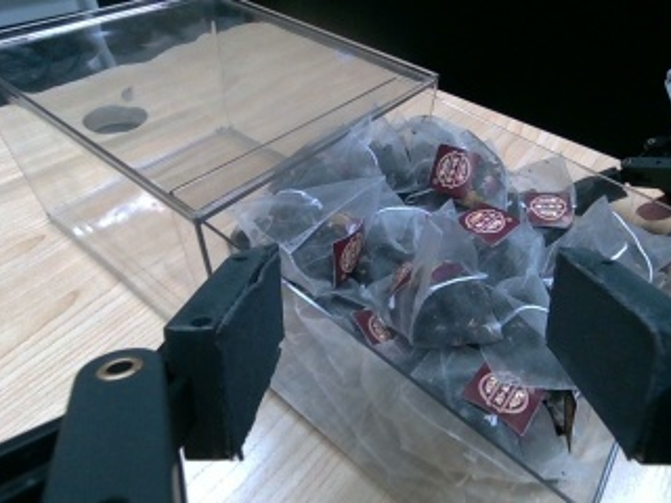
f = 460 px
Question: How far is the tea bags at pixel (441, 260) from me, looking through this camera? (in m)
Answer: 0.146

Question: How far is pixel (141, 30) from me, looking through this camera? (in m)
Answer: 0.297

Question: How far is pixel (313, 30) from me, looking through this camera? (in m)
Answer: 0.271

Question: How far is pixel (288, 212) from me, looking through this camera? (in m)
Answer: 0.163

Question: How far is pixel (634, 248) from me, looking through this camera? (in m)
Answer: 0.176

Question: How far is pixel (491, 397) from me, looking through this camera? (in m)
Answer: 0.131

